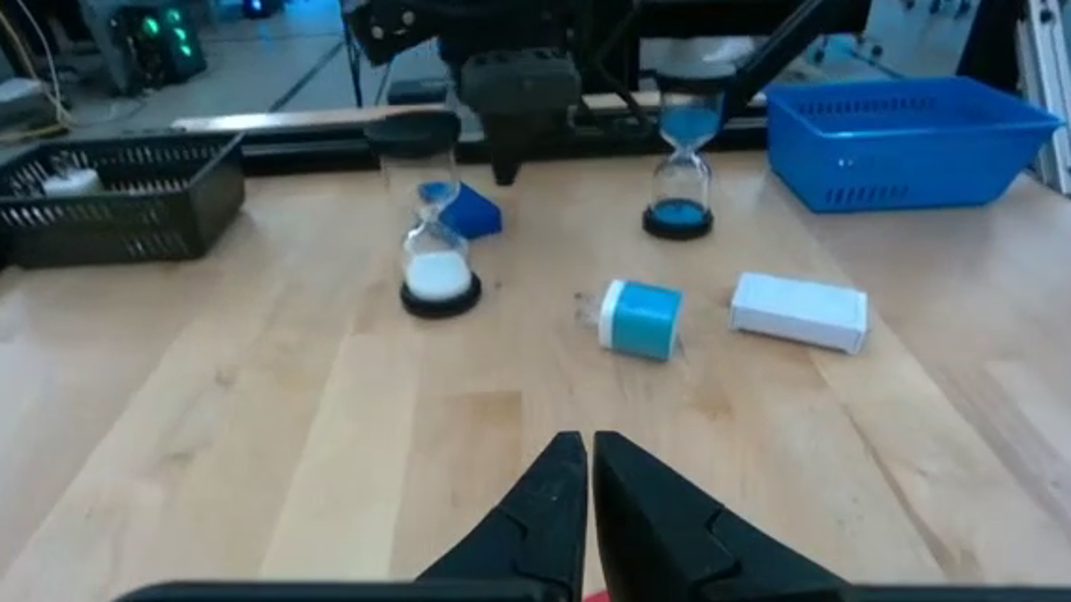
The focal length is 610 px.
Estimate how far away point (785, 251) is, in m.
0.371
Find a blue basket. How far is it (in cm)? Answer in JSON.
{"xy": [887, 143], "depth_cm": 36.7}
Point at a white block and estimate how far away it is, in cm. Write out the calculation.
Pixel: (804, 311)
Endpoints: (735, 296), (867, 324)
Apparent size = √((867 - 735)² + (324 - 296)²) = 135 px
Physical size ≈ 6.1 cm
Depth = focal length × physical size / apparent size = 610 × 6.1 / 135 = 27.6 cm
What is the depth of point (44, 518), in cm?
23.8
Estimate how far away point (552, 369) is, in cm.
29.3
